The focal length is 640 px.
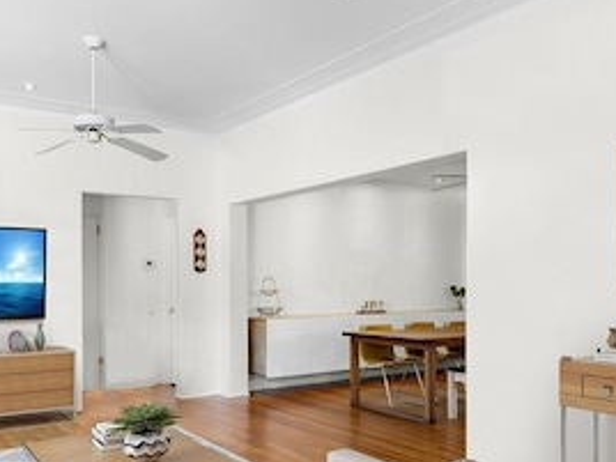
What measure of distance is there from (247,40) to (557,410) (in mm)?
3215

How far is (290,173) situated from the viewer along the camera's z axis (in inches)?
242

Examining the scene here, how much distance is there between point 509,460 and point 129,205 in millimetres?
5105

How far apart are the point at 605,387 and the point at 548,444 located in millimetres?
803

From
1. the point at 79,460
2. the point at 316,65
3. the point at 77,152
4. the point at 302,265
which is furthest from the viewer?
the point at 302,265

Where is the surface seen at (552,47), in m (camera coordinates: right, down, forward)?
(1.41, -1.06, 4.01)

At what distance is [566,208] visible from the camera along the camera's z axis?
12.7 feet

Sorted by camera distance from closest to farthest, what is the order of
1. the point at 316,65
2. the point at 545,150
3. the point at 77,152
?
the point at 545,150, the point at 316,65, the point at 77,152

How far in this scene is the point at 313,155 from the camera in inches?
230

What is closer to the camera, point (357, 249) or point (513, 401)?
point (513, 401)

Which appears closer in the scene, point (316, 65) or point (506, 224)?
point (506, 224)

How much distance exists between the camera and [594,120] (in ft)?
12.4

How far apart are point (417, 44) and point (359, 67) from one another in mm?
594

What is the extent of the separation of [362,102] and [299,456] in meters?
2.83

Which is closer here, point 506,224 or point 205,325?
point 506,224

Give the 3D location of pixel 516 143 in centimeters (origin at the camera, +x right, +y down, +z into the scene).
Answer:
(127, -52, 416)

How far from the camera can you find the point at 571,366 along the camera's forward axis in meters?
3.40

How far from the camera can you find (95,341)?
7322 mm

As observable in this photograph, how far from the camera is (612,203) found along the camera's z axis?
3.68m

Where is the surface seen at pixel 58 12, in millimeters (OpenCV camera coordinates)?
(-1610, -1379, 4118)

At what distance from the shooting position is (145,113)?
6.52 metres

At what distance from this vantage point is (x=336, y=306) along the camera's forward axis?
27.8 ft

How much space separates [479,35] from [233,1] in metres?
1.62
